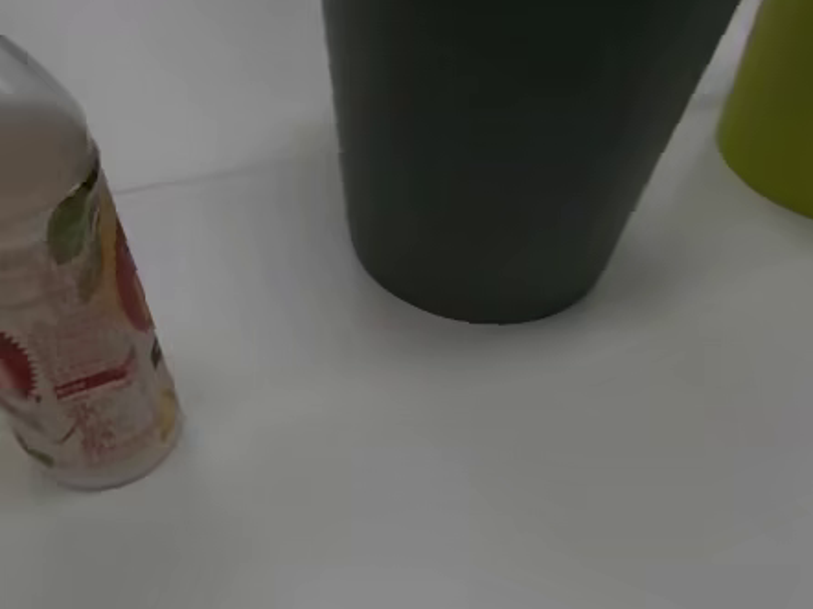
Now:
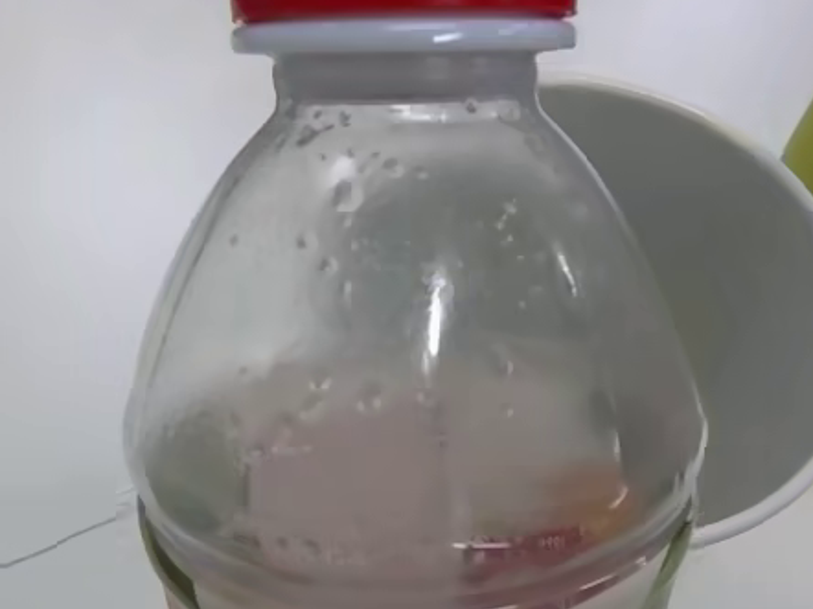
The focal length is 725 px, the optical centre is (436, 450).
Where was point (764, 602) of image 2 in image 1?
[776, 358]
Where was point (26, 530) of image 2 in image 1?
out of view
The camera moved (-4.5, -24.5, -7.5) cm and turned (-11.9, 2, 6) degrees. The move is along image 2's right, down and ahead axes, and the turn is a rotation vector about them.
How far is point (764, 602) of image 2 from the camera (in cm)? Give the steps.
Match in image 1: (776, 358)
Lens distortion: small
With the camera's turn undone = (776, 358) rotated by (11.9, -2, -6) degrees = (743, 165)
Parallax in y = 165 - 602 = -437 px
Pixels from centre = 165 - 450 = -285 px
Depth = (focal length * move down - pixels from centre * move ahead) / parallax = (725 * (-24.5) - (-285) * (-7.5)) / (-437) = (-17762.5 - 2137.5) / (-437) = -19900 / (-437) = 45.5 cm
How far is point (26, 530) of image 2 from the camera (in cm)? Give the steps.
Match in image 1: out of view, so can't triangulate
Depth ≈ 44.0 cm
